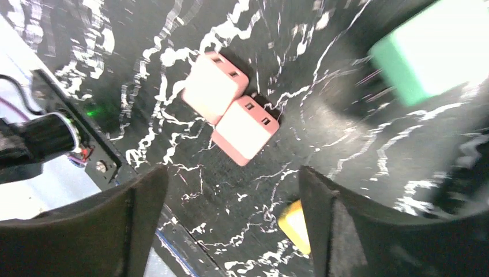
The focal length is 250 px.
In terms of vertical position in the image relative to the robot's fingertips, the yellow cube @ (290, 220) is further down.
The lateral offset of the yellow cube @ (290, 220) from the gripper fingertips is 5cm right.
